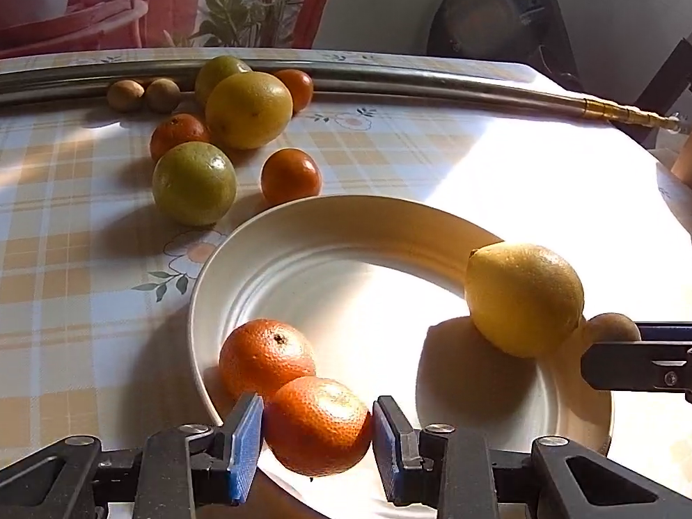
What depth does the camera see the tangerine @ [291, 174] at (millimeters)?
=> 295 millimeters
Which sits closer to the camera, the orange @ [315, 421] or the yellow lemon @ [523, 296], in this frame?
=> The orange
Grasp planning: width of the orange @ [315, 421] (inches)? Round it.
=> 1 inch
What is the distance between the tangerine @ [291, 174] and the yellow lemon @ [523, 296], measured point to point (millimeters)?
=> 147 millimeters
